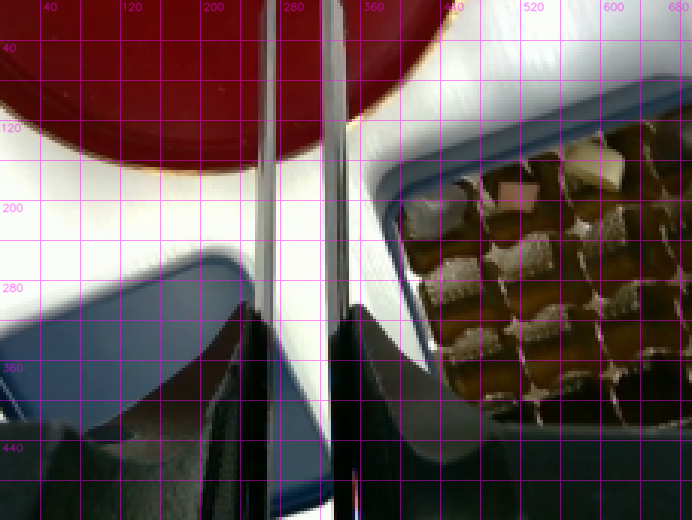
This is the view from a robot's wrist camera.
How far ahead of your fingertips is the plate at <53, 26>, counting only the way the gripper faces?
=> 0.21 meters
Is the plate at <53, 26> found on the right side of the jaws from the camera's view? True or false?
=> false
